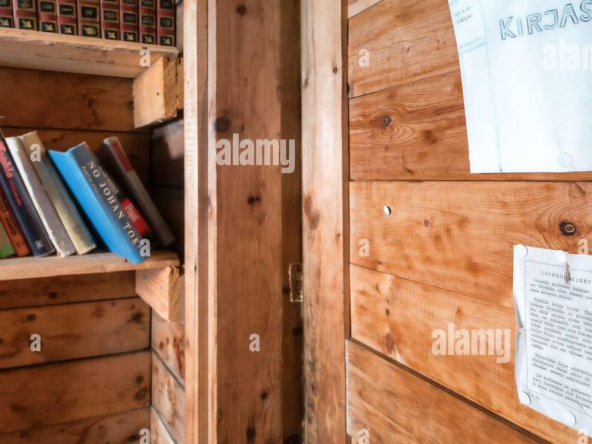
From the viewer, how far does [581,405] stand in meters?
0.51

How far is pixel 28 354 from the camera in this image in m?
1.13

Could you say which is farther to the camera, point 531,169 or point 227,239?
point 227,239

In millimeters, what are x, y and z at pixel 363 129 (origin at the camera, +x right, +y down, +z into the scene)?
(112, -157, 778)

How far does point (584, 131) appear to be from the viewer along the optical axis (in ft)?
1.57

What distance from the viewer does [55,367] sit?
3.83ft

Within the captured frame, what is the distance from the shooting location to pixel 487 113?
1.84 ft

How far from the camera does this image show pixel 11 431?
44.1 inches

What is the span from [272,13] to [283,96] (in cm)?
17

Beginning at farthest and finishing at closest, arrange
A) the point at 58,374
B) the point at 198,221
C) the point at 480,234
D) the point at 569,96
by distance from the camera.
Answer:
the point at 58,374 → the point at 198,221 → the point at 480,234 → the point at 569,96

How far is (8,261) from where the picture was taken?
0.85 m

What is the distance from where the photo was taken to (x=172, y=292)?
0.98 m

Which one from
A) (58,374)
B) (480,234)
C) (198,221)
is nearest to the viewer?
(480,234)

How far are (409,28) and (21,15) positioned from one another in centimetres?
76

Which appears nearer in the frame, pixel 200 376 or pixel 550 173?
pixel 550 173

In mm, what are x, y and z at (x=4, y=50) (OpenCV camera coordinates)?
(-633, -371, 921)

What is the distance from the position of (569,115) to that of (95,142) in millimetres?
1069

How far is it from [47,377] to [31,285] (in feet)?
0.79

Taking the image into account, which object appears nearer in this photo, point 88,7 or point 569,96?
point 569,96

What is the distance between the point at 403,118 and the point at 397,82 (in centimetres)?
6

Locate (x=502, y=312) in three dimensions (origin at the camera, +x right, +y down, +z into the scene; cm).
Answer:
(24, 11, 58)

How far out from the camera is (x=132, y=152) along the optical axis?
122 centimetres

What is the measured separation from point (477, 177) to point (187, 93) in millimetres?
591
